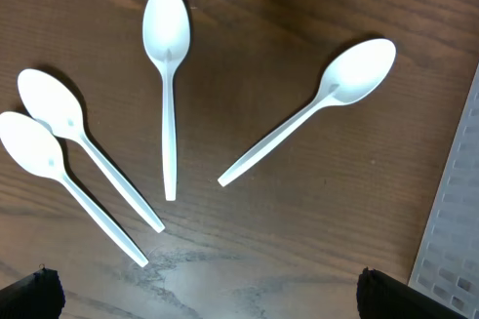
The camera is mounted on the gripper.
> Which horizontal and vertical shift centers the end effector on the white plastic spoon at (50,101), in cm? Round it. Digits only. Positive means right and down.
-13, -1
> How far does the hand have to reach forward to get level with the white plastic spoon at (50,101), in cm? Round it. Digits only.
18
